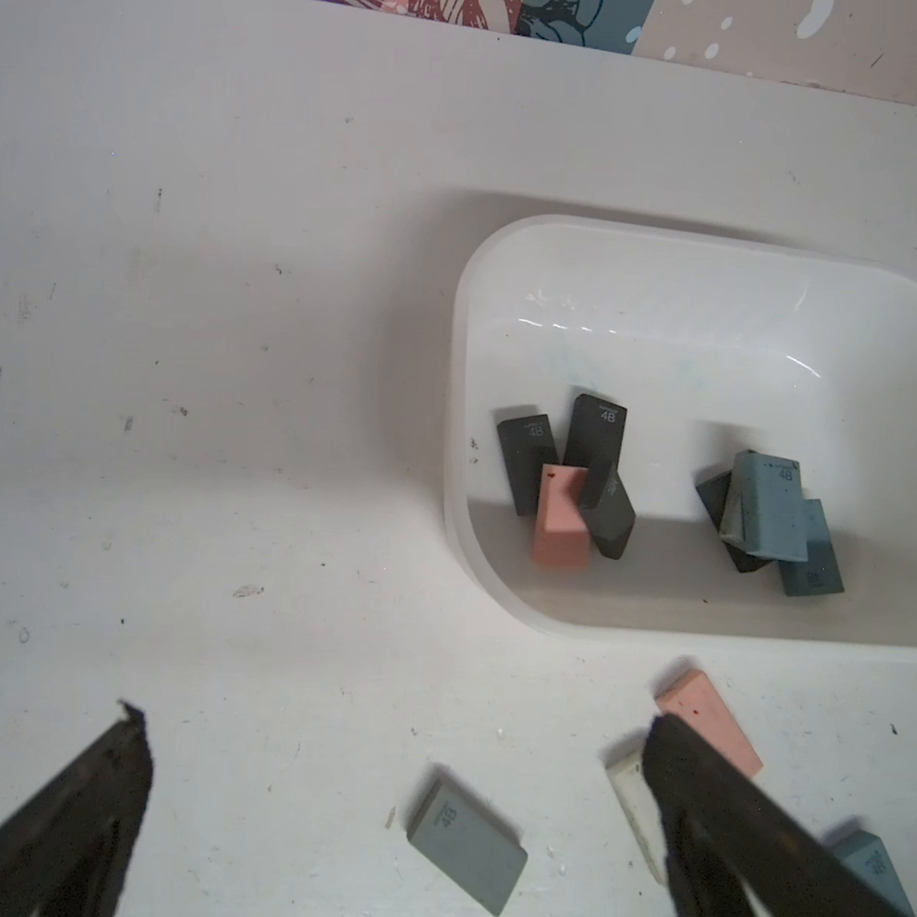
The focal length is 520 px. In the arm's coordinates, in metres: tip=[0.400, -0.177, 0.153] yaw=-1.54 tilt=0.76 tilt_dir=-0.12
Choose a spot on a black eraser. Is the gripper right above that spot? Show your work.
Black eraser: at (528, 447)
Where the gripper would land: (346, 662)
Offset right in the image: about 0.086 m
Offset up in the image: about 0.092 m
Image right, in the arm's axes = (cos(yaw), sin(yaw)) = (cos(-1.54), sin(-1.54)) = (0.031, -1.000)
Image up, in the arm's axes = (-sin(yaw), cos(yaw)) = (1.000, 0.031)
Move = offset right * image right + offset up * image up = 0.086 * (0.031, -1.000) + 0.092 * (1.000, 0.031) = (0.095, -0.083) m
Goal = tip + move = (0.400, -0.177) + (0.095, -0.083) = (0.495, -0.260) m
Distance to move = sqrt(0.095^2 + (-0.083)^2) = 0.126 m
Lined up (within 0.02 m)? 0.126 >= 0.02, so no
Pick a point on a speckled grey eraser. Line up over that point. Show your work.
Speckled grey eraser: at (472, 851)
Where the gripper would land: (346, 662)
Offset right in the image: about 0.051 m
Offset up in the image: about -0.067 m
Image right, in the arm's axes = (cos(yaw), sin(yaw)) = (cos(-1.54), sin(-1.54)) = (0.031, -1.000)
Image up, in the arm's axes = (-sin(yaw), cos(yaw)) = (1.000, 0.031)
Move = offset right * image right + offset up * image up = 0.051 * (0.031, -1.000) + (-0.067) * (1.000, 0.031) = (-0.065, -0.053) m
Goal = tip + move = (0.400, -0.177) + (-0.065, -0.053) = (0.335, -0.230) m
Distance to move = sqrt((-0.065)^2 + (-0.053)^2) = 0.084 m
Lined up before moving (within 0.02 m)? 0.084 >= 0.02, so no
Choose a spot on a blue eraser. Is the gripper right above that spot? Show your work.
Blue eraser: at (814, 578)
Where the gripper would land: (346, 662)
Offset right in the image: about 0.228 m
Offset up in the image: about 0.034 m
Image right, in the arm's axes = (cos(yaw), sin(yaw)) = (cos(-1.54), sin(-1.54)) = (0.031, -1.000)
Image up, in the arm's axes = (-sin(yaw), cos(yaw)) = (1.000, 0.031)
Move = offset right * image right + offset up * image up = 0.228 * (0.031, -1.000) + 0.034 * (1.000, 0.031) = (0.041, -0.227) m
Goal = tip + move = (0.400, -0.177) + (0.041, -0.227) = (0.441, -0.404) m
Distance to move = sqrt(0.041^2 + (-0.227)^2) = 0.231 m
Lined up (within 0.02 m)? 0.231 >= 0.02, so no
